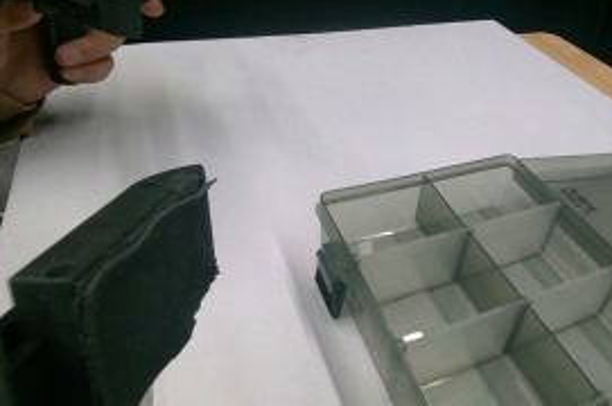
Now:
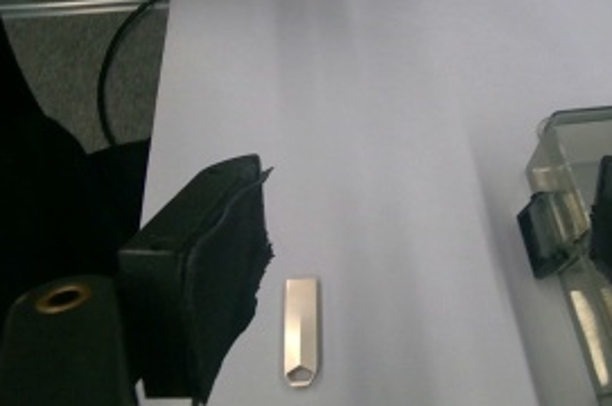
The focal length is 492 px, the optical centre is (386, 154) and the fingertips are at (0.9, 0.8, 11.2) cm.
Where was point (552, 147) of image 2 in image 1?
[327, 221]
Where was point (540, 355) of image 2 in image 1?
[343, 373]
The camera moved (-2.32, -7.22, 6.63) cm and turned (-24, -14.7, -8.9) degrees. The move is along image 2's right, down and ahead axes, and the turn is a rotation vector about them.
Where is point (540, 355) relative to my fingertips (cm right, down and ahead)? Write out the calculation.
Same point in image 1: (343, 373)
Lens distortion: small
Corrected for the turn = (343, 373) rotated by (24, 14.7, 8.9) degrees = (454, 155)
Shift in y = 155 - 355 = -200 px
Pixels from centre = 155 - 154 = 1 px
Depth = (focal length * move down - pixels from centre * move ahead) / shift = (492 * (-7.22) - 1 * 6.63) / (-200) = (-3552.24 - 6.63) / (-200) = -3558.87 / (-200) = 17.8 cm
Right of the camera = (x - centre x) * depth / focal length = (540 - 386) * 17.8 / 492 = 5.6 cm
Down from the camera = (y - centre y) * depth / focal length = (355 - 154) * 17.8 / 492 = 7.3 cm
Offset = (right, down, depth) - fingertips = (5.6, 7.3, 17.8) - (0.9, 0.8, 11.2) = (4.7, 6.5, 6.6) cm
Is that point where the fingertips would close? no
